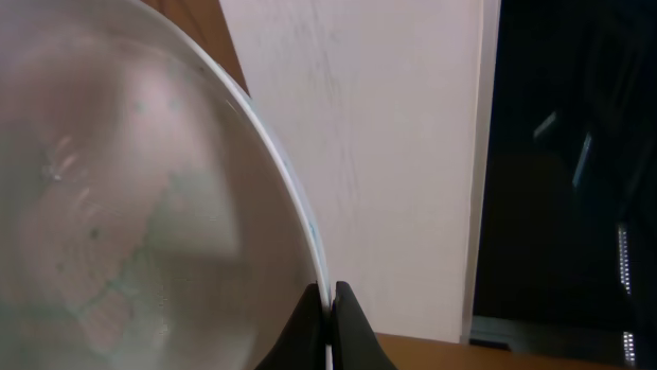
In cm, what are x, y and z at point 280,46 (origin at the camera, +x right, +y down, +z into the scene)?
(-7.0, -20.2, 49.8)

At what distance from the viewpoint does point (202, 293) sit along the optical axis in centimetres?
13.5

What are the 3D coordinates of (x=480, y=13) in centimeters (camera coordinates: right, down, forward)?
(18.5, -21.0, 41.9)

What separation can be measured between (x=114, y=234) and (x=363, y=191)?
51.2 cm

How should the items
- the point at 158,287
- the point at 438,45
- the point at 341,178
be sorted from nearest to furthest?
the point at 158,287
the point at 438,45
the point at 341,178

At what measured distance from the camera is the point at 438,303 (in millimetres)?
778

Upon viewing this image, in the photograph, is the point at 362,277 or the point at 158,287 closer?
the point at 158,287

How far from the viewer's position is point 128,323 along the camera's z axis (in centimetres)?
14.0

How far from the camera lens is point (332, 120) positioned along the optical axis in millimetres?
553

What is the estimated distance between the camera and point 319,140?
1.910ft

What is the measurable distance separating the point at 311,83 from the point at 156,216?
0.425 meters

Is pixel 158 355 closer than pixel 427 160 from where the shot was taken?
Yes

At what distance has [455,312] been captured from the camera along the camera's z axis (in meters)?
0.782

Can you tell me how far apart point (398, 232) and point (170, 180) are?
0.584 m

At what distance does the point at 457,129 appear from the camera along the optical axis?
51.6 cm

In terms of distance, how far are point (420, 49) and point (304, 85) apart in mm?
175

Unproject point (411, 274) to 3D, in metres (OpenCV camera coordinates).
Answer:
(0.178, 0.190, 0.738)

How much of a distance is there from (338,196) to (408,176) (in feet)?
0.452

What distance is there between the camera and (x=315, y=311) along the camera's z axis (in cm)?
7.7

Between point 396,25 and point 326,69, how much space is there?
0.374 ft

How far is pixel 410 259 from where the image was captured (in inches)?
27.94

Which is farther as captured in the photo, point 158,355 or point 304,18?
point 304,18

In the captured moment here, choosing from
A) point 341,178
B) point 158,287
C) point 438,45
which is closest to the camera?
point 158,287
